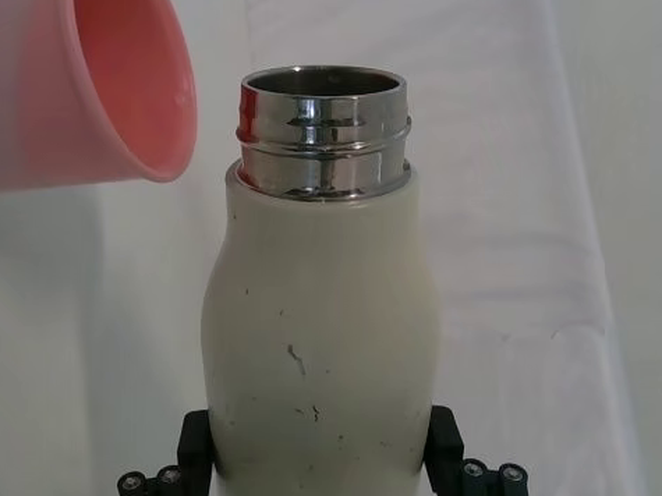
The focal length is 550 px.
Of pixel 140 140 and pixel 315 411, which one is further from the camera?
pixel 140 140

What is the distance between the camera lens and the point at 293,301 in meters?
0.122

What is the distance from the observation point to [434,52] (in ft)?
1.739

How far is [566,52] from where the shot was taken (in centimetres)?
61.1

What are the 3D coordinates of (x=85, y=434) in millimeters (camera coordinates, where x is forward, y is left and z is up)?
(224, 103, -78)

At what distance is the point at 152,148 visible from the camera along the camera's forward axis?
0.539 feet

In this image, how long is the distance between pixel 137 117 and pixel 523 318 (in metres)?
0.399

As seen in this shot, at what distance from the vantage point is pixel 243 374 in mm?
132

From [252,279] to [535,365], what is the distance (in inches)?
16.21

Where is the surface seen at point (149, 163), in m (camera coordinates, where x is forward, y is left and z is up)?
(0.154, 0.052, 0.024)

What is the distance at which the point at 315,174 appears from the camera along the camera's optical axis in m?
0.113

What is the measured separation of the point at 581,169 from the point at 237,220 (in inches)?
17.76

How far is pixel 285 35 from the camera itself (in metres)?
0.571

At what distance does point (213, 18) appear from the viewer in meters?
0.476

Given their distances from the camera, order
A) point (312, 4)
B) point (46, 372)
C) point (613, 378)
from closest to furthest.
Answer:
point (46, 372)
point (613, 378)
point (312, 4)

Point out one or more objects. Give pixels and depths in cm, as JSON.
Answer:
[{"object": "cup lid", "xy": [29, 81], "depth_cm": 11.8}, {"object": "thermos", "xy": [318, 353], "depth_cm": 12.5}]

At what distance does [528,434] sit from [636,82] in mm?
386

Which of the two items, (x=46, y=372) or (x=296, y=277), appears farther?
(x=46, y=372)
